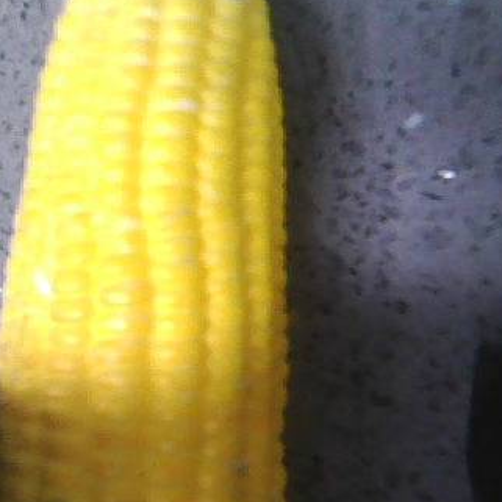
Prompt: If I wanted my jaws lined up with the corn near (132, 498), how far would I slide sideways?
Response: left: 15 millimeters

